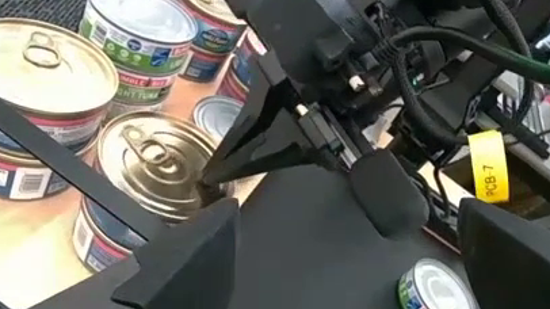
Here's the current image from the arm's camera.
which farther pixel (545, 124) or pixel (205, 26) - pixel (545, 124)
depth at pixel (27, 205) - 29.9 centimeters
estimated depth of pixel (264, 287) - 40.3 centimeters
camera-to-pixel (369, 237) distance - 52.9 centimeters
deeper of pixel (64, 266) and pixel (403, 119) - pixel (403, 119)
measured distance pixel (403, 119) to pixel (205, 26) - 28.4 centimeters
